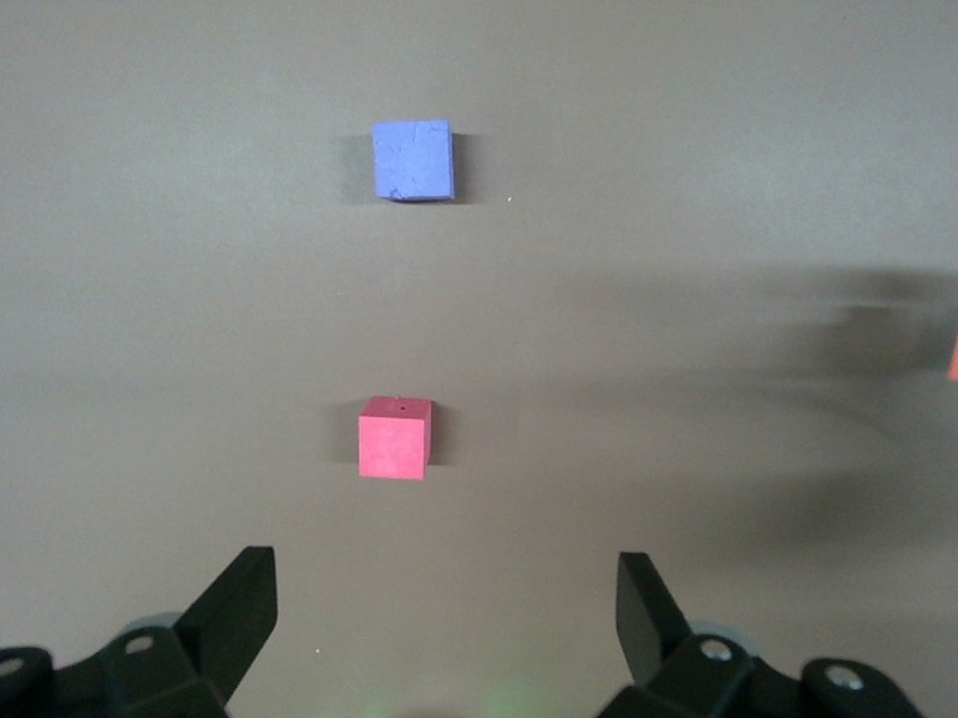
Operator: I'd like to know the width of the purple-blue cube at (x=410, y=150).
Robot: ~6.2 cm
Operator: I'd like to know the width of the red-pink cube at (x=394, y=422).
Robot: ~6.4 cm
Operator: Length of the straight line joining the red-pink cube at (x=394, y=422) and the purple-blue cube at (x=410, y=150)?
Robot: ~23.4 cm
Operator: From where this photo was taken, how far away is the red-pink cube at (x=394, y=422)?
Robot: ~52.4 cm
